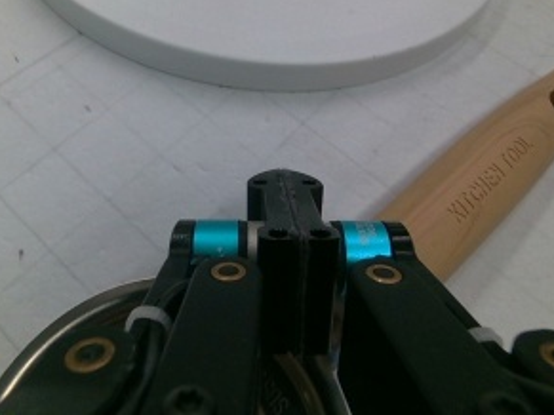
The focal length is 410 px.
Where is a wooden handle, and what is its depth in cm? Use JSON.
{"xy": [454, 204], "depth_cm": 10.6}
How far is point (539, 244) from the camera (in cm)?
11.8
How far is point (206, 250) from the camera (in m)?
0.069
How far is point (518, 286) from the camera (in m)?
0.112
